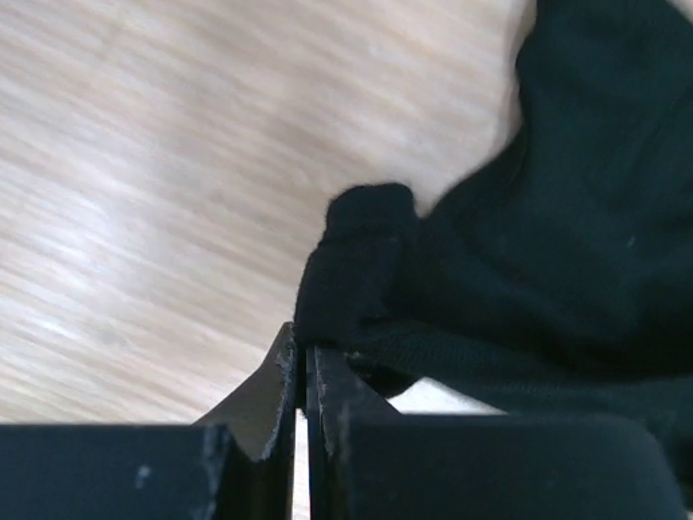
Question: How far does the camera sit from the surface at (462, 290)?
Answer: about 21.2 cm

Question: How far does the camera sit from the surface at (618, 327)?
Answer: about 22.2 cm

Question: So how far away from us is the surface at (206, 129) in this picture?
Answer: about 19.0 cm

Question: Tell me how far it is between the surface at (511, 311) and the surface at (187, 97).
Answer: about 14.9 cm

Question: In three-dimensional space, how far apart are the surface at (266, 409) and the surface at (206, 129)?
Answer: about 13.1 cm

